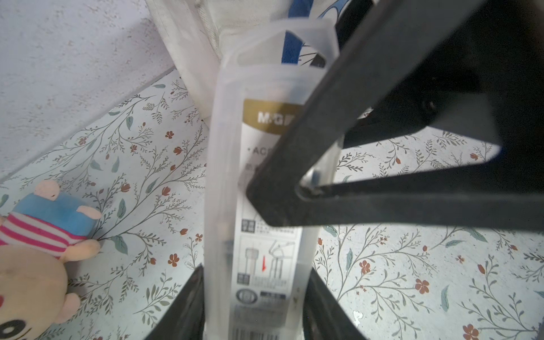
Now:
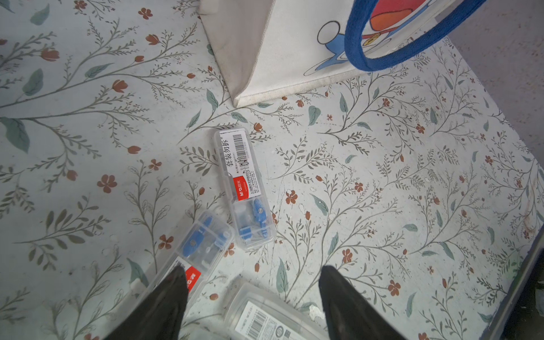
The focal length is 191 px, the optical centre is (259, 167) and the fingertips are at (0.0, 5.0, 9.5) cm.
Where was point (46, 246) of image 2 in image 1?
[149, 312]
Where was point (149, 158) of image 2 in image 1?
[194, 234]
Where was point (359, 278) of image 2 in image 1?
[382, 285]
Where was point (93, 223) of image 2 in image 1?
[171, 289]
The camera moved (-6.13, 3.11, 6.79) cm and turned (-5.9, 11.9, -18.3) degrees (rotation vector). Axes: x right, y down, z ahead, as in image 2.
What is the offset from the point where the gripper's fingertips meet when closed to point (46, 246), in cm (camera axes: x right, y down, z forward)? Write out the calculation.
In image 1: (149, 312)
Lens distortion: small
With the camera's turn undone = (149, 312) rotated by (5.9, -11.9, 18.3) degrees = (54, 254)
Parallax in x = 54 - 46 = 8 px, too small to triangulate
Depth ≈ 16.3 cm
Right of the camera ≈ -18.2 cm
Down from the camera ≈ 6.4 cm
Offset = (right, down, depth) - fingertips = (-18.2, 6.4, 16.3) - (0.0, 5.0, 9.5) = (-18.2, 1.4, 6.8) cm
Would the fingertips close on that exact spot? no
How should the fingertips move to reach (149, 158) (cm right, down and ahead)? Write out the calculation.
In image 1: (194, 234)
Lens distortion: small, but non-square pixels can throw off triangulation
Depth ≈ 20.2 cm
Right of the camera = (x - centre x) × depth / focal length = (149 - 259) × 20.2 / 191 = -11.6 cm
Down from the camera = (y - centre y) × depth / focal length = (158 - 167) × 20.2 / 191 = -1.0 cm
Offset = (right, down, depth) - fingertips = (-11.6, -1.0, 20.2) - (0.0, 5.0, 9.5) = (-11.6, -6.0, 10.7) cm
Would the fingertips close on that exact spot? no
